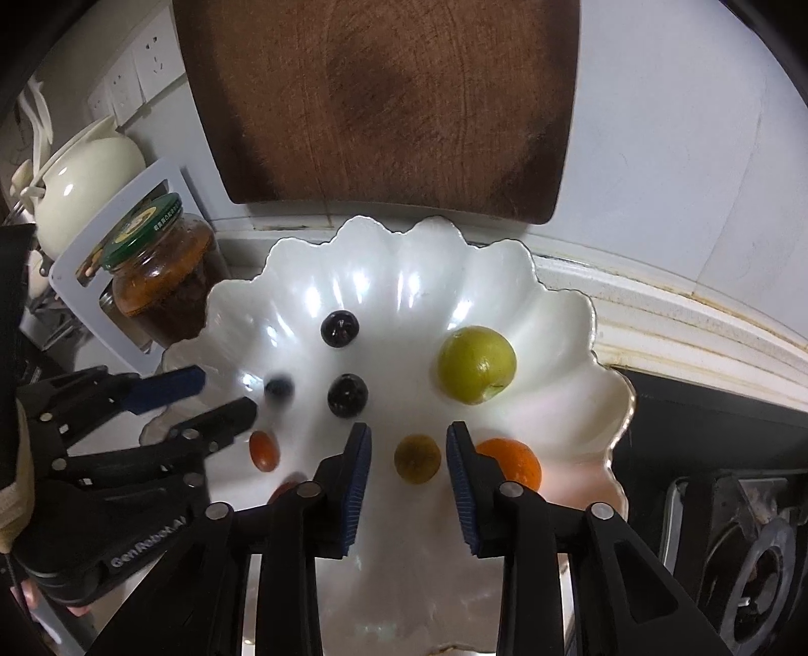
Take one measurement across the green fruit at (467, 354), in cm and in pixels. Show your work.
True span ≈ 4.4 cm
Edges: (453, 333), (495, 394)
Span in the image = √((495 − 453)² + (394 − 333)²) = 74 px
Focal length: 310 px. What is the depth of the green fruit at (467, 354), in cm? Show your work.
Depth = focal length × true span ÷ span in the image = 310 × 4.4 ÷ 74 = 18.4 cm
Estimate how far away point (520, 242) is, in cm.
19.5
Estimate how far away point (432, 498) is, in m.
0.17
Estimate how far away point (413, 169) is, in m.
0.17
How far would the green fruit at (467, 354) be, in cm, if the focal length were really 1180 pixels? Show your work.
Depth = focal length × true span ÷ span in the image = 1180 × 4.4 ÷ 74 = 70.2 cm
